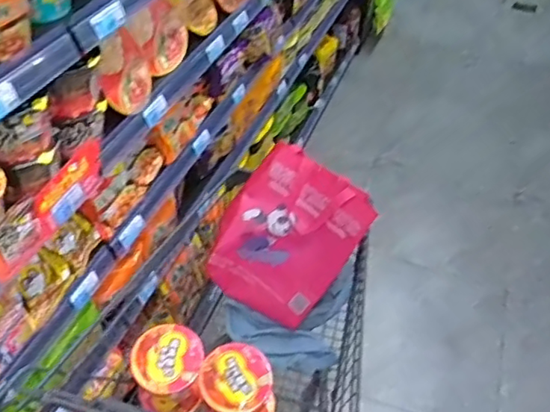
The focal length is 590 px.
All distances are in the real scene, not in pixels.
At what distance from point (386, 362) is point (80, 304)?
1.052 meters

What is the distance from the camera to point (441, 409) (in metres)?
1.759

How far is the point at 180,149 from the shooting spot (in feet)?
4.728

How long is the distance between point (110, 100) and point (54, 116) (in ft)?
0.451

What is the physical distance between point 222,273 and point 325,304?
0.251 meters

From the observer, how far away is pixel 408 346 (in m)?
1.893

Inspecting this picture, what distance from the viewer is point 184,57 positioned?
1334mm

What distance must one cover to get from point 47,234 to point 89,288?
254 millimetres

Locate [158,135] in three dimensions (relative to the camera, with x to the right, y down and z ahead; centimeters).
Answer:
(-26.9, -16.4, 134.8)

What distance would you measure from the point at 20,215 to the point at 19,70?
0.223m

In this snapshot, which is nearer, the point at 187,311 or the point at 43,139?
the point at 43,139

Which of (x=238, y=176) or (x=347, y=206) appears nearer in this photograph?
(x=347, y=206)

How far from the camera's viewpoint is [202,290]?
5.991ft

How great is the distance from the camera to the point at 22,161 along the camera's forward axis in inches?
35.31

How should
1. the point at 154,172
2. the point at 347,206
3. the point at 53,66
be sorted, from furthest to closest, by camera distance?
the point at 154,172
the point at 347,206
the point at 53,66

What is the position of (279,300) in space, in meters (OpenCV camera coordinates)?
(0.011, 0.213, 1.321)

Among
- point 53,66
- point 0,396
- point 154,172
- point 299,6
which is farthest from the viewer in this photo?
point 299,6

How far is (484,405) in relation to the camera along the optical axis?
1.839 metres

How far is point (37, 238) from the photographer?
36.46 inches

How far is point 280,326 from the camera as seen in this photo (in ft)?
4.355

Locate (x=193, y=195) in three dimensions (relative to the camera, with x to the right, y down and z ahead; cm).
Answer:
(-23.0, -2.9, 165.0)

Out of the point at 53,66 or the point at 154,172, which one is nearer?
the point at 53,66

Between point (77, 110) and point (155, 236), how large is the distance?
1.638 ft
